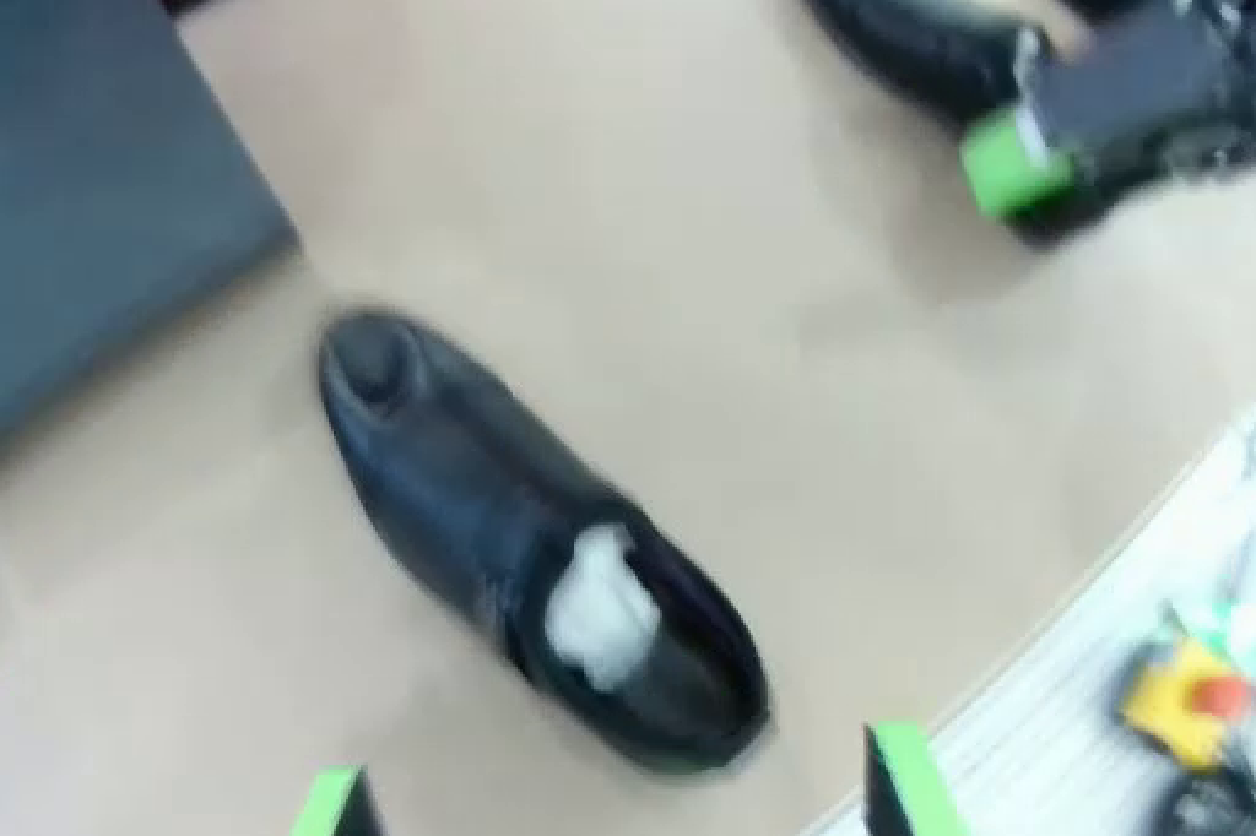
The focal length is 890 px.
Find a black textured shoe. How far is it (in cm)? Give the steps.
Position in the image: (482, 501)
Opposite edges: (465, 616), (595, 473)
Size in pixels = sqrt((595 - 465)^2 + (616 - 473)^2) = 193 px
Physical size ≈ 8.0 cm
Depth = focal length * physical size / size in pixels = 890 * 8.0 / 193 = 36.9 cm
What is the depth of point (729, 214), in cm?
47.2
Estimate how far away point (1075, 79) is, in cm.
21.6
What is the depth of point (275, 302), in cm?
42.7
